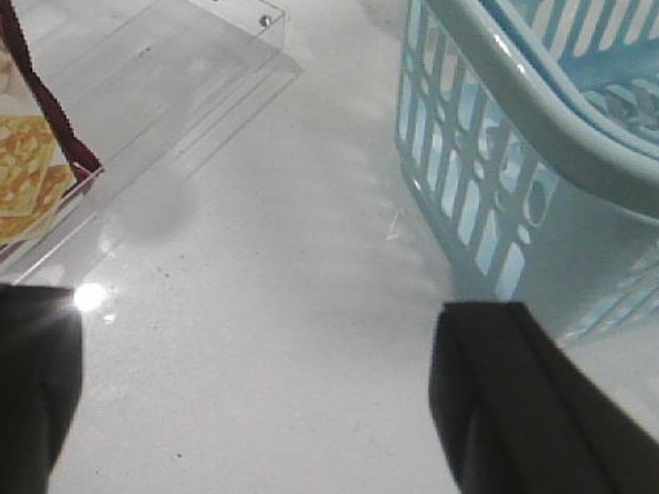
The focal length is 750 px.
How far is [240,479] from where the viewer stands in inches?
14.24

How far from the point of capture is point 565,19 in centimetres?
46.8

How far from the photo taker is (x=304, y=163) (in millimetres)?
469

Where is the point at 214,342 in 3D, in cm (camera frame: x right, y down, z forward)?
(-6.0, 5.0, 39.8)

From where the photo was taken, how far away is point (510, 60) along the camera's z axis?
259 millimetres

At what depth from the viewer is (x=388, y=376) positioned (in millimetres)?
396

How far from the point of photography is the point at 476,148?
0.350 meters

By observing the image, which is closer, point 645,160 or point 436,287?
point 645,160

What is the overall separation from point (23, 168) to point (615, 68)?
0.380m

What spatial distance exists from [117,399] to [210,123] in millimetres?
189

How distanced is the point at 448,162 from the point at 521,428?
31.6cm

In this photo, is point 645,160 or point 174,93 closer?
point 645,160

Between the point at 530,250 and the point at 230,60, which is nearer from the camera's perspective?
the point at 530,250

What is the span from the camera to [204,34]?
52.8 centimetres

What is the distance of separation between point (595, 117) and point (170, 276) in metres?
0.250

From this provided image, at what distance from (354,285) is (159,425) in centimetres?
12.8

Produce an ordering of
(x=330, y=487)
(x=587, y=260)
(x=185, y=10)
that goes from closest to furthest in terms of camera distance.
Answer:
(x=587, y=260), (x=330, y=487), (x=185, y=10)

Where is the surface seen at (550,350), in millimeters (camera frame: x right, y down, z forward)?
(28, 13, 100)

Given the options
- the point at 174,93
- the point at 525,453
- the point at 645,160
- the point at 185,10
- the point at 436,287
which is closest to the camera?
the point at 525,453

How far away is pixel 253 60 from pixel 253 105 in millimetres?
43

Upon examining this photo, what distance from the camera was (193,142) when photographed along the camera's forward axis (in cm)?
47.3

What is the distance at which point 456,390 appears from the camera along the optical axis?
4.01 inches

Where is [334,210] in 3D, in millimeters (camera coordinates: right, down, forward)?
(3, -22, 451)
